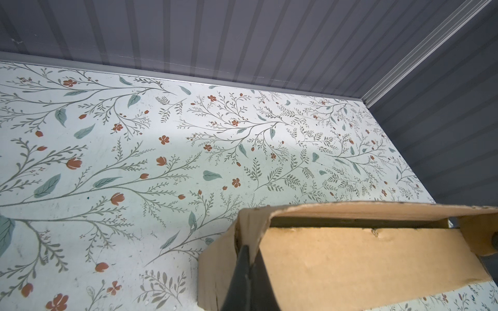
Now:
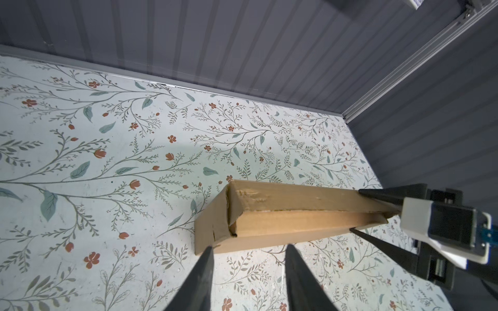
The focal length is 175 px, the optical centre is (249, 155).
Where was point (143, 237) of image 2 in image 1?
[127, 267]
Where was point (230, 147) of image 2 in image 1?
[235, 144]
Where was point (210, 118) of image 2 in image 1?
[210, 112]
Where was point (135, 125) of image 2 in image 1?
[119, 126]
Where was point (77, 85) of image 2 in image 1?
[49, 84]
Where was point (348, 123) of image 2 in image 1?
[369, 108]
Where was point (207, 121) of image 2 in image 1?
[206, 117]
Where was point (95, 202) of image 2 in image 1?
[66, 226]
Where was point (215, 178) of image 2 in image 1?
[218, 184]
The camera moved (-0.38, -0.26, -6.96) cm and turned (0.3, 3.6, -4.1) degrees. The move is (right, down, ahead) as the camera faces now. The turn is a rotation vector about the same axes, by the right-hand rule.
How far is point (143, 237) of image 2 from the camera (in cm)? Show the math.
Same point in image 1: (127, 267)
Lens distortion: small, but non-square pixels can throw off triangulation
Depth ≈ 26.3 cm
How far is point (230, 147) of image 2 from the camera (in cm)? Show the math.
Same point in image 1: (235, 144)
Lens distortion: small
Without the rotation = (235, 144) rotated by (-0.3, -3.6, 4.1) degrees = (225, 143)
Disparity in x = 225 − 230 = -5 px, too small to triangulate
Depth ≈ 42.0 cm
